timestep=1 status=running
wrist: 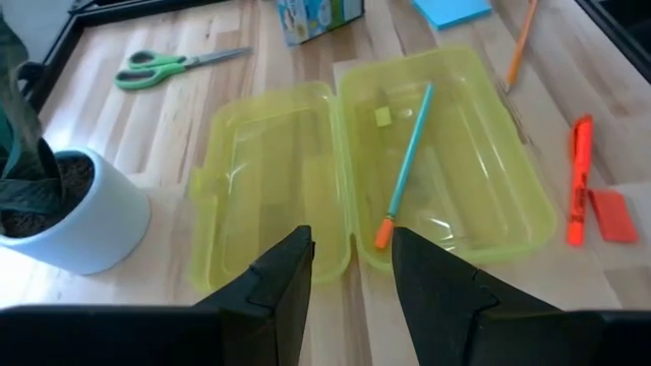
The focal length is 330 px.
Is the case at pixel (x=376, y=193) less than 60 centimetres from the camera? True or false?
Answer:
true
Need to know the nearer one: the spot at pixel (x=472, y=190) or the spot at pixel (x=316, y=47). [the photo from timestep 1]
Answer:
Of the spot at pixel (x=472, y=190) and the spot at pixel (x=316, y=47), the camera is closer to the spot at pixel (x=472, y=190).
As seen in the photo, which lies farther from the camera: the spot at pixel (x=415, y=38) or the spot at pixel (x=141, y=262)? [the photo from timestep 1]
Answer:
Between the spot at pixel (x=415, y=38) and the spot at pixel (x=141, y=262), the object deeper in the scene is the spot at pixel (x=415, y=38).
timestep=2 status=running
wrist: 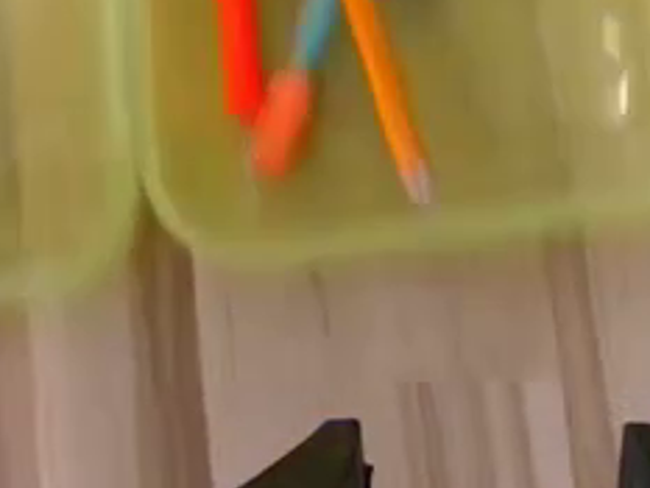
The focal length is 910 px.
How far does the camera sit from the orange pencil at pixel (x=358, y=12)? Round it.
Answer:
The picture puts the orange pencil at pixel (x=358, y=12) at a depth of 22 centimetres.
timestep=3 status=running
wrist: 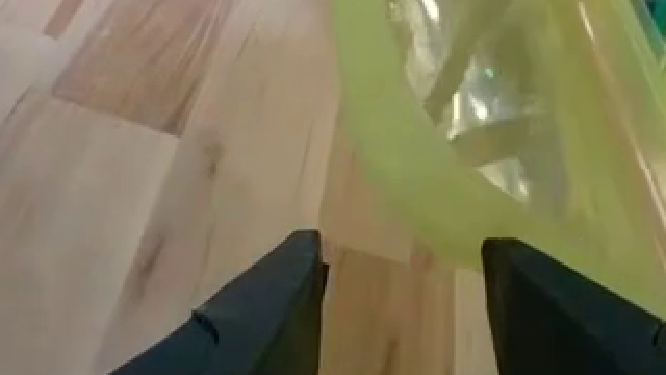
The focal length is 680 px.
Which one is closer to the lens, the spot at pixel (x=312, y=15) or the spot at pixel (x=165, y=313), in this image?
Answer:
Of the spot at pixel (x=312, y=15) and the spot at pixel (x=165, y=313), the one in front from the camera's view is the spot at pixel (x=165, y=313).
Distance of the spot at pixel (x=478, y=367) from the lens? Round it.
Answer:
Seen from the camera, the spot at pixel (x=478, y=367) lies at a depth of 18 centimetres.
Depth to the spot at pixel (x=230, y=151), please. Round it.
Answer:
Seen from the camera, the spot at pixel (x=230, y=151) lies at a depth of 20 centimetres.
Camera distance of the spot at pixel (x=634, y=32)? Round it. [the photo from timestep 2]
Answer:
From where the picture was taken, the spot at pixel (x=634, y=32) is about 22 centimetres away.
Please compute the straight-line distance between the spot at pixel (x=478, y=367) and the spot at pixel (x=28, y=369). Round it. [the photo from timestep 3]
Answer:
Measured point to point, the spot at pixel (x=478, y=367) and the spot at pixel (x=28, y=369) are 11 centimetres apart.
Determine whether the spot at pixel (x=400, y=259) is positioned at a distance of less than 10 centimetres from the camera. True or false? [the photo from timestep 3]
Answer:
false
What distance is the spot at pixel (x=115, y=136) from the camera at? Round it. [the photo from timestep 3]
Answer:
The camera sees the spot at pixel (x=115, y=136) at a depth of 19 centimetres.
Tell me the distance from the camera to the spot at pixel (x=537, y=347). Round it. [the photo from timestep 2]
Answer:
The distance between the lens and the spot at pixel (x=537, y=347) is 21 centimetres.
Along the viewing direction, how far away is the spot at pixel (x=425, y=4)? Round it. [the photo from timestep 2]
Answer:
The distance between the lens and the spot at pixel (x=425, y=4) is 23 centimetres.
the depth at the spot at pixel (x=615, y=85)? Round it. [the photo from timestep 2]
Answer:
The spot at pixel (x=615, y=85) sits 22 centimetres from the camera.
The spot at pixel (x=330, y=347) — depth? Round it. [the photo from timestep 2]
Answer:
From the lens, the spot at pixel (x=330, y=347) is about 22 centimetres away.
